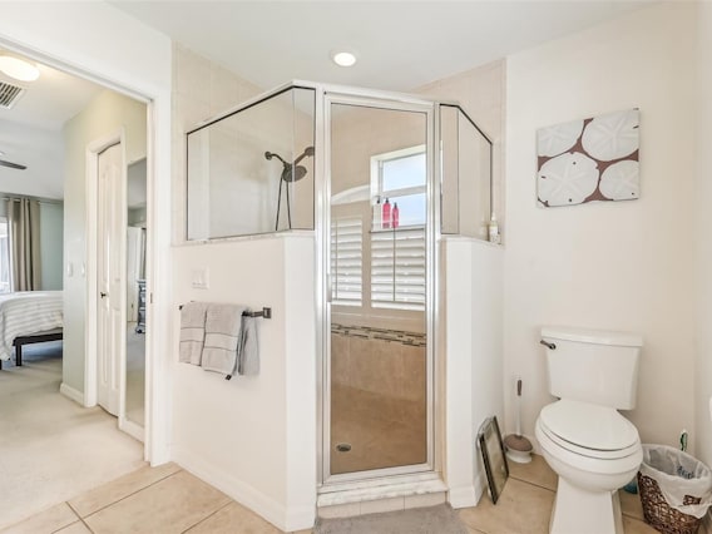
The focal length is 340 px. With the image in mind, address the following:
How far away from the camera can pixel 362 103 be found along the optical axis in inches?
67.7

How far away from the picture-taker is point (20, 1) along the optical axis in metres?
1.55

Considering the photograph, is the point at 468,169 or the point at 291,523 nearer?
the point at 291,523

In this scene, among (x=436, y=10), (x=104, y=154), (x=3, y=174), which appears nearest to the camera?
(x=436, y=10)

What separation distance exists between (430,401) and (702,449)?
1254 mm

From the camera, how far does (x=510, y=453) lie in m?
2.02

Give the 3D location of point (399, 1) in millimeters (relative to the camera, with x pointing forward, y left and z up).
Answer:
(1772, -228, 1377)

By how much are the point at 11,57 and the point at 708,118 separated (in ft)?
12.4

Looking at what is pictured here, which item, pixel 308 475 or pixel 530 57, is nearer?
pixel 308 475

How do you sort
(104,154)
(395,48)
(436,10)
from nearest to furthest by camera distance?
(436,10) → (395,48) → (104,154)

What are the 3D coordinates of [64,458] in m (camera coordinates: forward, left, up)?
(2.13, 1.74, -1.14)

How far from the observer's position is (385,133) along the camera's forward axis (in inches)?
72.4

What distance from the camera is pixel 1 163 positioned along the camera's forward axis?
3639 millimetres

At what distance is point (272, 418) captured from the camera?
159 centimetres

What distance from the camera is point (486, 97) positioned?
7.44 ft

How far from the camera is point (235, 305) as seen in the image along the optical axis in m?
1.73

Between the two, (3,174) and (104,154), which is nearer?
(104,154)

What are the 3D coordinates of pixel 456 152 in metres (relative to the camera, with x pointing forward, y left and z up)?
(1.89, -0.57, 0.64)

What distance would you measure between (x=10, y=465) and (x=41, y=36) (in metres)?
2.29

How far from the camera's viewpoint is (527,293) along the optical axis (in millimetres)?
2095

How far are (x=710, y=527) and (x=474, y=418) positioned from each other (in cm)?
100

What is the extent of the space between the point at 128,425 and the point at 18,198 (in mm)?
5898

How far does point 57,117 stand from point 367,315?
10.9ft
